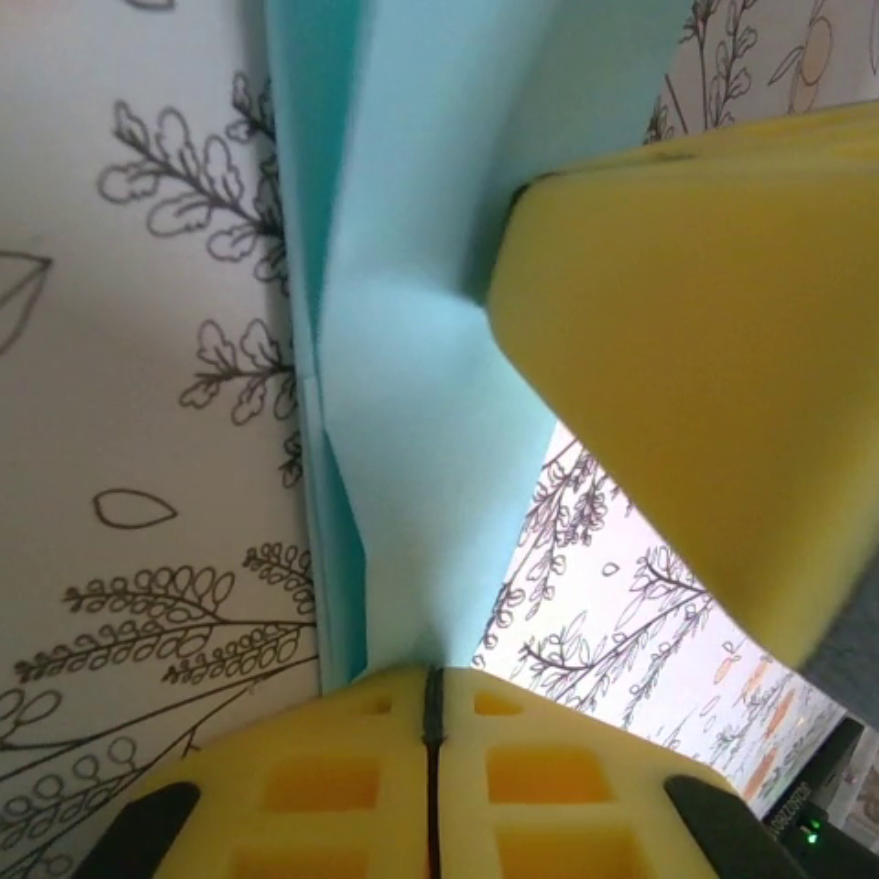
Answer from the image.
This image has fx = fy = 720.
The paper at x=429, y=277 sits 5.7cm from the gripper's fingertips.
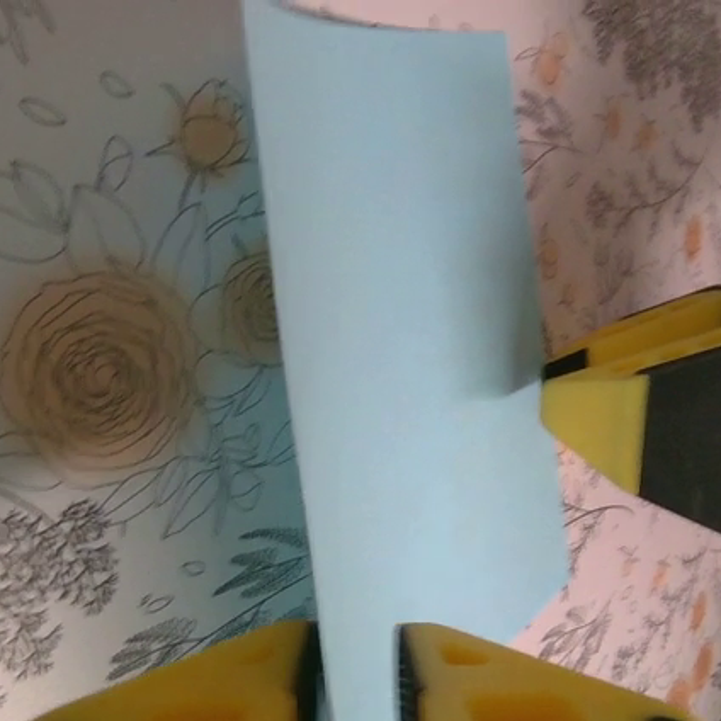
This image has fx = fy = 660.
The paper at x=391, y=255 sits 11.3cm from the gripper's fingertips.
